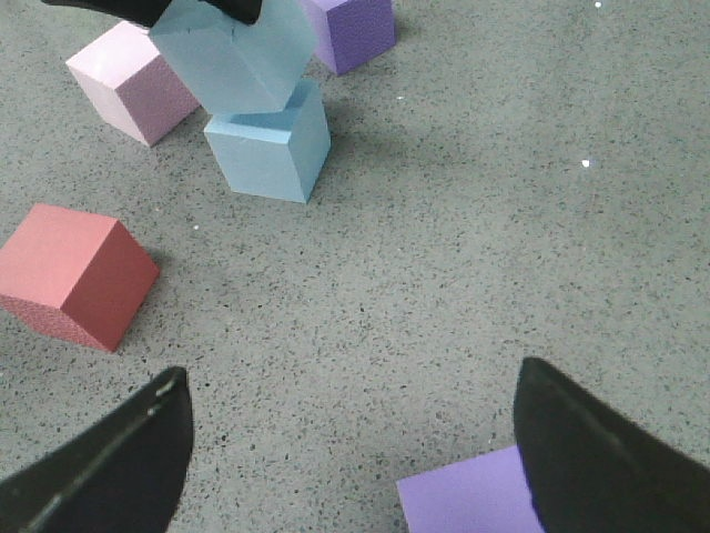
How far is the surface at (482, 424) from the surface at (357, 490)?
Options: 15.3 cm | 7.4 cm | 3.5 cm | 1.7 cm
7.4 cm
how far away is the surface at (423, 137) from the camera in this shot
Options: 161.4 cm | 20.9 cm | 81.7 cm | 41.3 cm
41.3 cm
Estimate the camera's range to the surface at (482, 424).
Options: 6.6 cm | 29.3 cm | 3.1 cm | 13.9 cm
29.3 cm
Give the depth of the surface at (492, 282) relative to the camera.
Options: 23.2 cm | 33.9 cm
33.9 cm
distance from the surface at (492, 282) to the surface at (423, 137)?
Options: 26.2 cm | 13.4 cm
13.4 cm
I need to know which of the surface at (99, 504) and the surface at (357, 490) is farther from the camera.
Options: the surface at (357, 490) | the surface at (99, 504)
the surface at (357, 490)
What's the distance to the surface at (307, 39) from the camera position?
Options: 14.1 cm | 32.9 cm | 50.2 cm | 21.5 cm
32.9 cm
